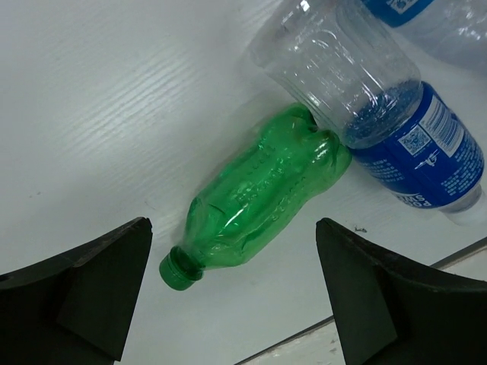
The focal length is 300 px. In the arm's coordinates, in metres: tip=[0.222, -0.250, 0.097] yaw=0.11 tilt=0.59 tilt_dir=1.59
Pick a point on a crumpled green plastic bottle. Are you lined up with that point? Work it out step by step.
Crumpled green plastic bottle: pixel (259, 198)
Where the gripper would land: (232, 186)
Offset right in the image ≈ 0.017 m
Offset up in the image ≈ -0.007 m
Image right, in the arm's axes = (cos(yaw), sin(yaw)) = (cos(0.11), sin(0.11)) = (0.994, 0.110)
Image up, in the arm's axes = (-sin(yaw), cos(yaw)) = (-0.110, 0.994)
Move = offset right × image right + offset up × image up = 0.017 × (0.994, 0.110) + (-0.007) × (-0.110, 0.994) = (0.018, -0.005) m
New position = tip + move = (0.222, -0.250) + (0.018, -0.005) = (0.240, -0.255) m
Distance to move = √(0.018² + (-0.005)²) = 0.019 m
Lined up (within 0.02 m)? 0.019 < 0.02, so yes
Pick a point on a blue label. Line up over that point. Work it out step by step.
Blue label: pixel (415, 148)
Where the gripper would land: (232, 186)
Offset right in the image ≈ 0.108 m
Offset up in the image ≈ 0.028 m
Image right, in the arm's axes = (cos(yaw), sin(yaw)) = (cos(0.11), sin(0.11)) = (0.994, 0.110)
Image up, in the arm's axes = (-sin(yaw), cos(yaw)) = (-0.110, 0.994)
Move = offset right × image right + offset up × image up = 0.108 × (0.994, 0.110) + 0.028 × (-0.110, 0.994) = (0.104, 0.040) m
New position = tip + move = (0.222, -0.250) + (0.104, 0.040) = (0.326, -0.210) m
Distance to move = √(0.104² + 0.040²) = 0.111 m
Lined up before the move (within 0.02 m)? 0.111 ≥ 0.02, so no
